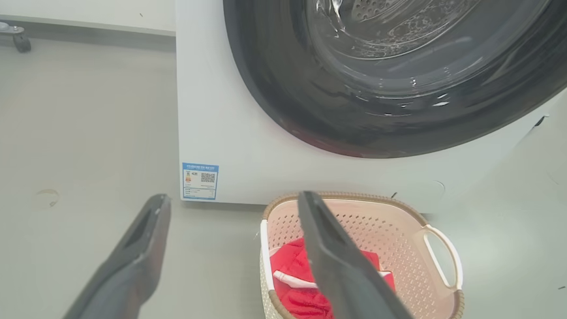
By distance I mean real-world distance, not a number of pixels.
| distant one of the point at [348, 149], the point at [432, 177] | the point at [432, 177] |
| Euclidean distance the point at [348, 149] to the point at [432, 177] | 24.7 cm |
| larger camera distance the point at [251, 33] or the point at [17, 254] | the point at [17, 254] |
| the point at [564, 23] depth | 40.4 cm |
